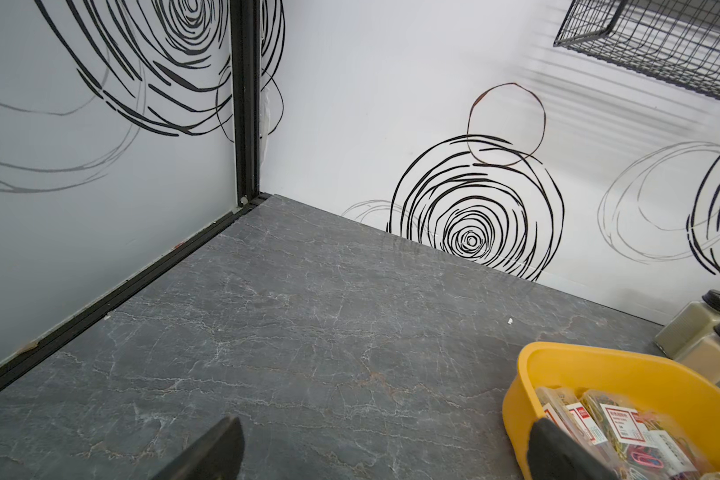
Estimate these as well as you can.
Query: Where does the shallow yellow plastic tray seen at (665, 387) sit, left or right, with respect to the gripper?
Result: Right
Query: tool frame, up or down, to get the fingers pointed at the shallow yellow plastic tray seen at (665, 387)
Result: Down
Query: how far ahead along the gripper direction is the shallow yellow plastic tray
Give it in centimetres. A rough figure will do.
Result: 18 cm
